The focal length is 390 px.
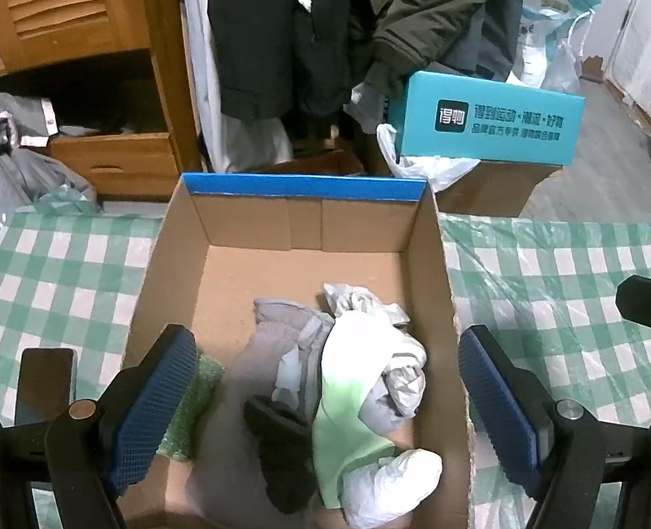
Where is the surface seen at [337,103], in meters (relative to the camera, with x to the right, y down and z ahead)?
(0.020, -0.261, 0.599)

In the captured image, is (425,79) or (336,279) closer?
(336,279)

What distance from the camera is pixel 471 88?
521 millimetres

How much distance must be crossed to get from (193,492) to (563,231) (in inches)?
19.67

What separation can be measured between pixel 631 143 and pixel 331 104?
4.717 ft

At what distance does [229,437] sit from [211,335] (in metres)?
0.119

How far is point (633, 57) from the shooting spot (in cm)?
123.3

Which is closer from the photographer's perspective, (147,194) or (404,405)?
(404,405)

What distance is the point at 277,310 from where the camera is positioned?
0.319 metres

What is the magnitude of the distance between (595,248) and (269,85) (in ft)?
1.738

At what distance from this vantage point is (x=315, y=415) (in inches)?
11.20

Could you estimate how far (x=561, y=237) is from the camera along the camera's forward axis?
1.429ft

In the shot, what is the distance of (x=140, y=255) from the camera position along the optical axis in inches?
16.36

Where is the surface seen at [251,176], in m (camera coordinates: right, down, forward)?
(-0.065, -0.075, 0.330)

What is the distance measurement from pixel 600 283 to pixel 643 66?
165.3 cm

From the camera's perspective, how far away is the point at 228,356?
35.7 centimetres

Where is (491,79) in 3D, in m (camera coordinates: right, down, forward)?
(0.273, -0.295, 0.545)

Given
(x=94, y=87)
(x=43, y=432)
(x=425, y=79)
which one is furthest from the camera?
(x=94, y=87)

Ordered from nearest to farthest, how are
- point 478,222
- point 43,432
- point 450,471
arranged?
1. point 43,432
2. point 450,471
3. point 478,222

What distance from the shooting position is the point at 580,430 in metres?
0.066

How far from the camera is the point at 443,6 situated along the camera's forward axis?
1.455 ft

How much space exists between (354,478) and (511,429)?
0.721 ft

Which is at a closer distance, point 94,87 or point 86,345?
point 86,345
